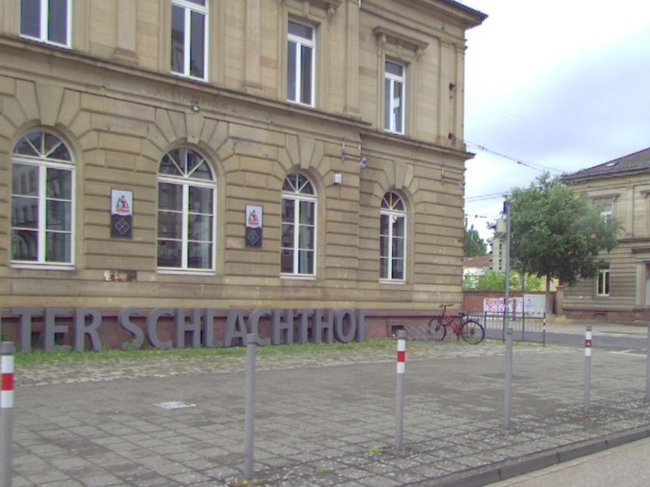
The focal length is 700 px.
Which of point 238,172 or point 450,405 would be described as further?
point 238,172

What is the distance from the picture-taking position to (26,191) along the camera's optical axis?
13.9 meters

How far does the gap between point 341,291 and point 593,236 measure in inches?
1179

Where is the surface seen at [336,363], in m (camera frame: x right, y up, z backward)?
(0.22, -2.24, -13.34)

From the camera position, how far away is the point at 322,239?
18.6 m

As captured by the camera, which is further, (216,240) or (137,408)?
(216,240)

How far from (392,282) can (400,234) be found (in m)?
1.63

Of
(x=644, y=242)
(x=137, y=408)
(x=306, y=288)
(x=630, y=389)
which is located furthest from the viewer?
(x=644, y=242)

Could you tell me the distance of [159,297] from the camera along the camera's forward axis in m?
15.4

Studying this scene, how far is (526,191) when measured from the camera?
43.9m

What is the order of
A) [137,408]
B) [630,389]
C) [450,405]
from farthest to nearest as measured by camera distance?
[630,389], [450,405], [137,408]

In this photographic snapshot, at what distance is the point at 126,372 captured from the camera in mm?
11057

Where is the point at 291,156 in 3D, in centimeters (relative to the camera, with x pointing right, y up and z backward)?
(-88, 210, -1797)

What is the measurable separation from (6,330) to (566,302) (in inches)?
1717

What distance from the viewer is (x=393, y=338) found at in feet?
67.4

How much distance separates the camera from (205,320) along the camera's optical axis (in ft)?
51.0

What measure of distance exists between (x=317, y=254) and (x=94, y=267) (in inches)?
249

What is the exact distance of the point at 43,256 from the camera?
14.0 metres

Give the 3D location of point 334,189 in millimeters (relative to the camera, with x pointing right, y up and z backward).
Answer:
(253, 1360, -18893)

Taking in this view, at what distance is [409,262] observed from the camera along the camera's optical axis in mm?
21662

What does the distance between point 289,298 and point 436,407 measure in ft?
30.3

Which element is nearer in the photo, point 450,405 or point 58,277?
point 450,405

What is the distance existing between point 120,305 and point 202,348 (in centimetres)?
198
